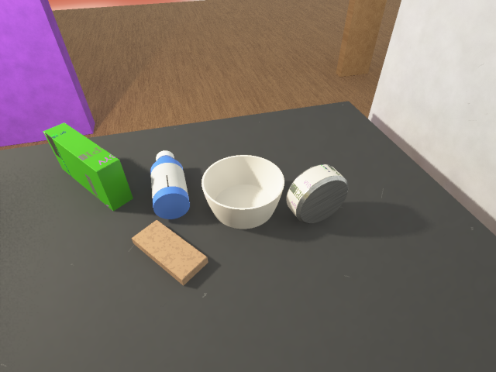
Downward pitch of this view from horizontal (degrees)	42
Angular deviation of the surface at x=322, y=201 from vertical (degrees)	0
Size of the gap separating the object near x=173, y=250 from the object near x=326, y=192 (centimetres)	13
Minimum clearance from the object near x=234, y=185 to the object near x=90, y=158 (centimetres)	12
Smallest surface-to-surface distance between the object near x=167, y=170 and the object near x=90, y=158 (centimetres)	3
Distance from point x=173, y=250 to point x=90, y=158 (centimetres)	18
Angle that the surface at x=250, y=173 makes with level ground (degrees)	76
